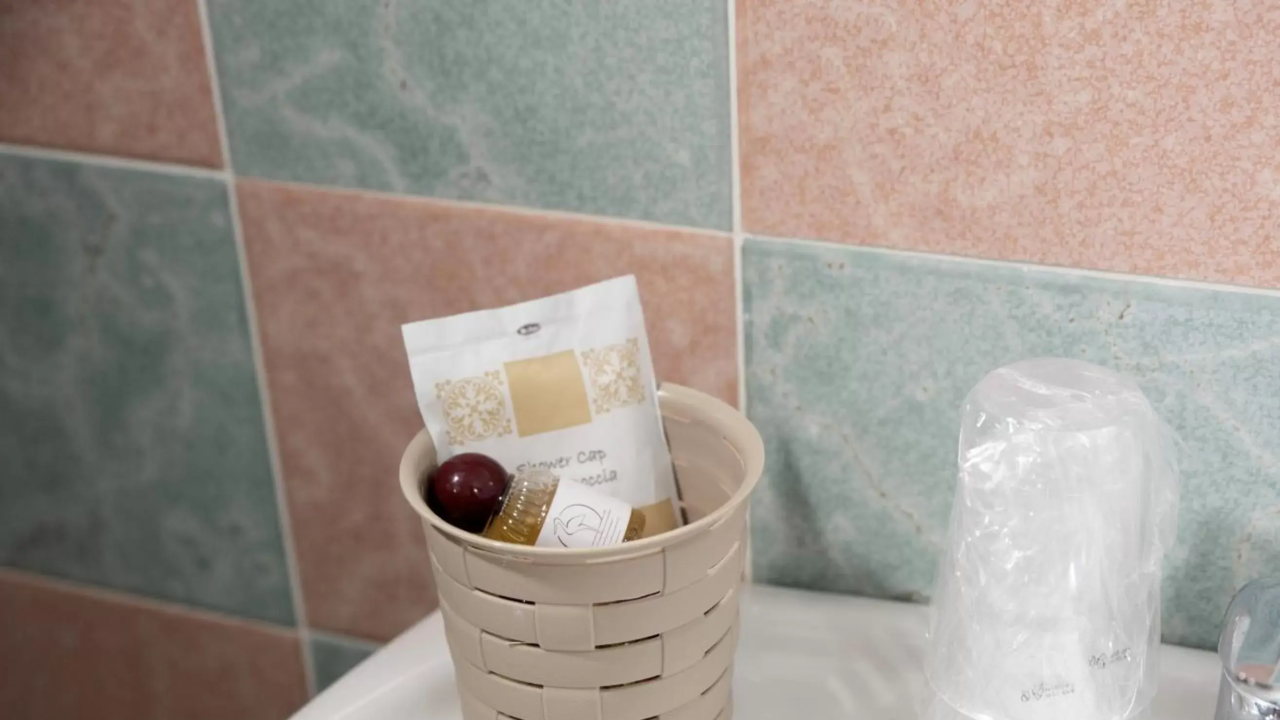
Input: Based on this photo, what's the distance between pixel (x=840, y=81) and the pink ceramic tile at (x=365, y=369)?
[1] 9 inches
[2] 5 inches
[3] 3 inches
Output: [1]
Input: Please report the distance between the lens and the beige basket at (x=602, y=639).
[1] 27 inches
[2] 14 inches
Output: [1]
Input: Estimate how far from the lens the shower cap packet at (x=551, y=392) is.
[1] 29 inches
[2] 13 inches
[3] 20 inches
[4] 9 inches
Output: [1]
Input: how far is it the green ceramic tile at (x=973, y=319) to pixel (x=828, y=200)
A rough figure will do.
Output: 2 inches
